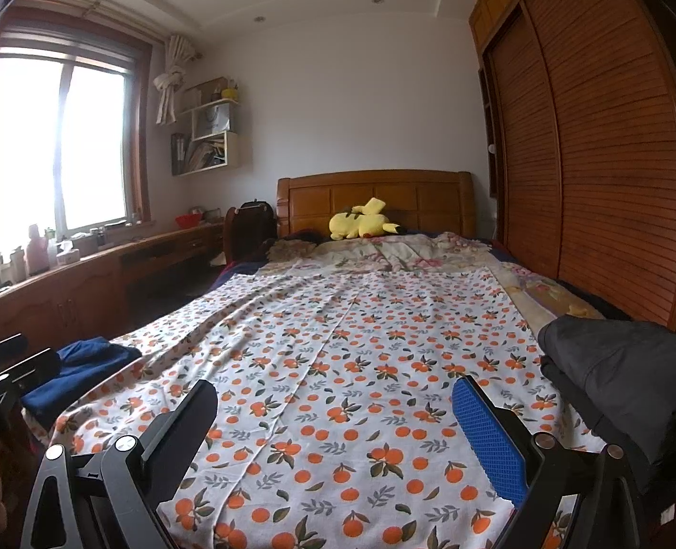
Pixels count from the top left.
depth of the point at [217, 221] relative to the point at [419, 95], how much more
0.37 meters

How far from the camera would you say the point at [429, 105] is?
1.92 meters

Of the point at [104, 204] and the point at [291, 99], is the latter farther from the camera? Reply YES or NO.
YES

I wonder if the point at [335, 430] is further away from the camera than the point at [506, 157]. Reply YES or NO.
NO

